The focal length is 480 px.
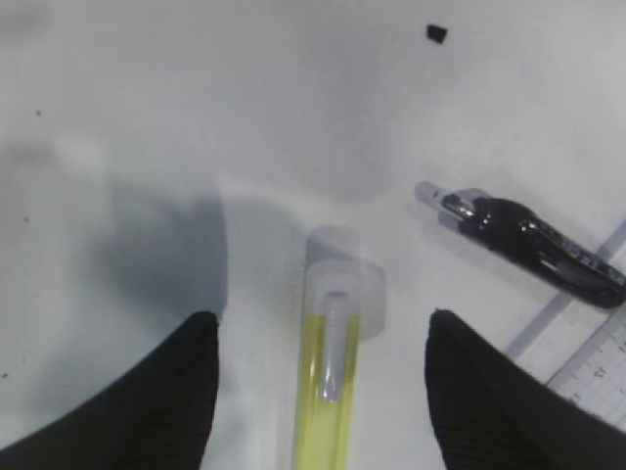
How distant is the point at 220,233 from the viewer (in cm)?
12.9

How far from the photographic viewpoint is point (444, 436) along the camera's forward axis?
10.6cm

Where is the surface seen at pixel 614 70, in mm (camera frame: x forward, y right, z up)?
(128, 80, 39)

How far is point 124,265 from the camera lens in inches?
5.07

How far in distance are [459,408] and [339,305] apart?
4.7 centimetres

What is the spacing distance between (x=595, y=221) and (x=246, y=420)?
11.7cm

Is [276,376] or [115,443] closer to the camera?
[115,443]

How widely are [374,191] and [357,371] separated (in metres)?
0.055

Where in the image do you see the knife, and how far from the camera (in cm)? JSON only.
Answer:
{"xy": [543, 249], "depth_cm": 12.7}

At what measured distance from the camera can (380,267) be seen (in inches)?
5.36

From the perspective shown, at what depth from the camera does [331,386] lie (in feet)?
0.457

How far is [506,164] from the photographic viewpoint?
132 millimetres

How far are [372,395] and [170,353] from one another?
75mm

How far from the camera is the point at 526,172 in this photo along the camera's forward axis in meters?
0.133

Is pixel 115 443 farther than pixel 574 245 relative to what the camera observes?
No

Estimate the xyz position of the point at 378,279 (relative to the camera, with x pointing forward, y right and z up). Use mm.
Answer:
(137, 18, -17)

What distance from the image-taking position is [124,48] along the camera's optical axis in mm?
114

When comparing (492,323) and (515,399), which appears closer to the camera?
(515,399)
